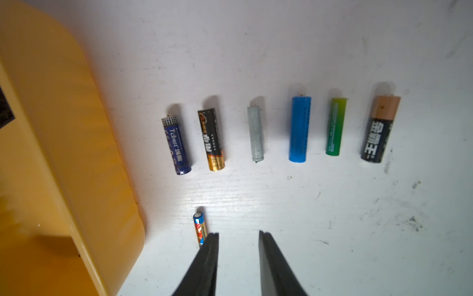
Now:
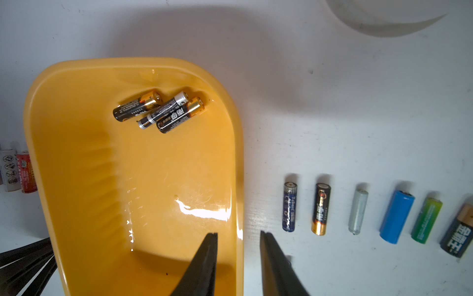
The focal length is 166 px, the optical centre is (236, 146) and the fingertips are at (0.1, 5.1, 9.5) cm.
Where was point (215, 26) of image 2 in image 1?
out of view
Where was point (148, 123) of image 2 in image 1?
out of view
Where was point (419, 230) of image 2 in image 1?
[329, 140]
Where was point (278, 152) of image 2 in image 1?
[148, 81]
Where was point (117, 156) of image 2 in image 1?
out of view
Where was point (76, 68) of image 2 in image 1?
out of view
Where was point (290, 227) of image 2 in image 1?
[180, 169]
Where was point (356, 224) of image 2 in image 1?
[255, 149]
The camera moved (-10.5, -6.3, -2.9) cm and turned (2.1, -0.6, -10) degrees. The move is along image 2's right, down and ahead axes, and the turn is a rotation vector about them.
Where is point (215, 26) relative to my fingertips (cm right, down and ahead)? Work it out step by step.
In image 1: out of view, so can't triangulate
Depth by eye ≈ 15.3 cm
Right of the camera ≈ -1.9 cm
Down from the camera ≈ -10.4 cm
From the fingertips = (right, down, depth) - fingertips = (-1.9, -10.4, 15.3) - (0.1, 5.1, 9.5) = (-2.0, -15.5, 5.8) cm
If I closed now, would that point be between the fingertips? no
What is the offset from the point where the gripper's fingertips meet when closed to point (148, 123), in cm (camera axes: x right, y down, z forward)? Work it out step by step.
In image 1: out of view, so can't triangulate
Depth by eye ≈ 16.8 cm
Right of the camera = (x - centre x) × depth / focal length = (148 - 236) × 16.8 / 166 = -8.9 cm
Down from the camera = (y - centre y) × depth / focal length = (123 - 146) × 16.8 / 166 = -2.3 cm
From the fingertips = (right, down, depth) - fingertips = (-8.9, -2.3, 16.8) - (0.1, 5.1, 9.5) = (-9.0, -7.4, 7.3) cm
If I closed now, would that point be between the fingertips? no
